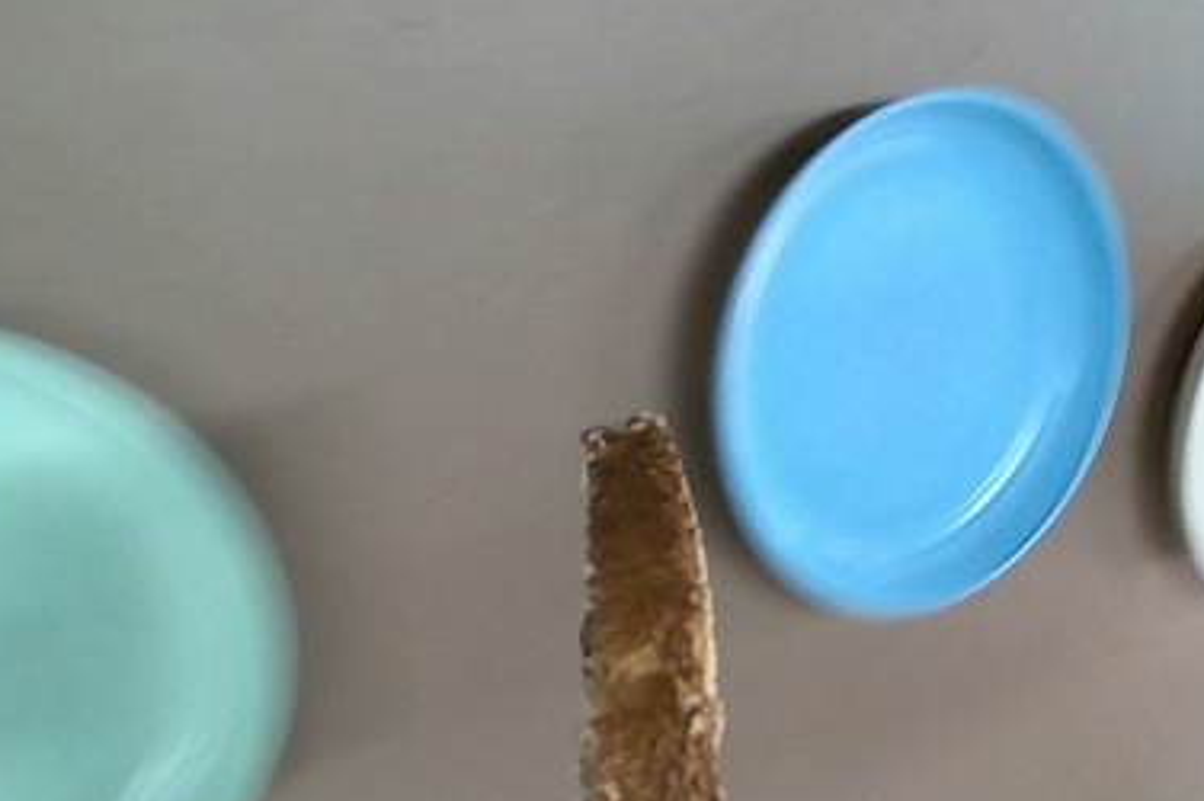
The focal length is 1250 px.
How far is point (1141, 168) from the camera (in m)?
0.54
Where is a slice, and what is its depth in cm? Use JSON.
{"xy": [651, 786], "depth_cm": 11.5}
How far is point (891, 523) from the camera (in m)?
0.50
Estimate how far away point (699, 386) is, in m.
0.45
